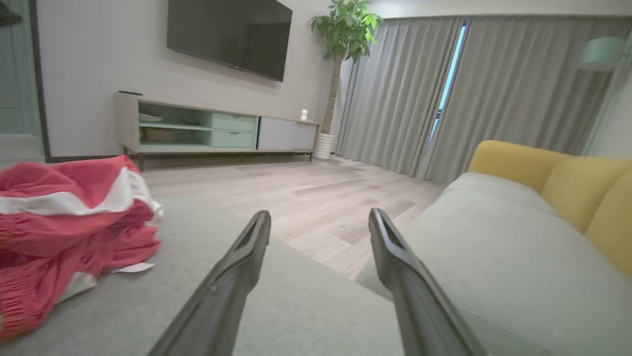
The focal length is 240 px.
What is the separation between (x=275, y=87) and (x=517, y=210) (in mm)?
2556

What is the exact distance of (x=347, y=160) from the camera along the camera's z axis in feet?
12.597

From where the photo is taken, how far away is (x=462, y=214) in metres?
0.782

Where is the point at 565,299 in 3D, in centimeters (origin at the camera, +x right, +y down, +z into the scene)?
(44.0, 18.0, 40.7)

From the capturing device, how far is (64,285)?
0.202 m

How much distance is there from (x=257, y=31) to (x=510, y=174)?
2.642m

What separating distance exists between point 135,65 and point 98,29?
0.279 meters

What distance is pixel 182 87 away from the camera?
2022 millimetres

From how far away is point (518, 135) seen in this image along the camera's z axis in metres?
2.683

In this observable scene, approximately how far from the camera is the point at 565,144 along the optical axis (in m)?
2.457

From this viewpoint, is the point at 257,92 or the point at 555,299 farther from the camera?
the point at 257,92

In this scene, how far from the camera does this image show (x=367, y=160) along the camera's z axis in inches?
149.02

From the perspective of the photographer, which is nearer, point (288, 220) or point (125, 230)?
point (125, 230)

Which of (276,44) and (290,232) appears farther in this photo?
(276,44)

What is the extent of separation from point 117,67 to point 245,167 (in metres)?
1.154

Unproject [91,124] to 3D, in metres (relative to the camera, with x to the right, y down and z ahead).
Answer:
(-1.583, -0.513, 1.654)

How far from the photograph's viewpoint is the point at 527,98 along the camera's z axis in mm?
2584
